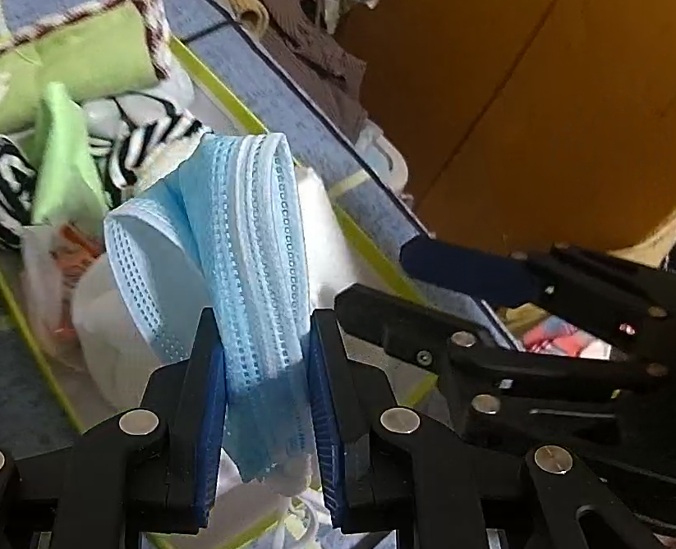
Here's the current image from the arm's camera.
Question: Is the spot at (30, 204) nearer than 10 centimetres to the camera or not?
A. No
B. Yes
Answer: A

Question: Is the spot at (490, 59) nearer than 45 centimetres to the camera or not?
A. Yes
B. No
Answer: B

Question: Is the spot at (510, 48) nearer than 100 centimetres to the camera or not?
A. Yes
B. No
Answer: A

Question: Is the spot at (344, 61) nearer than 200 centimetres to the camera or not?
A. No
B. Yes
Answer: B

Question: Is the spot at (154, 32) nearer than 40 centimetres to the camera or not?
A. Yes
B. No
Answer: A

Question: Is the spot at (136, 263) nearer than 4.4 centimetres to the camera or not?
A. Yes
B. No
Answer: B

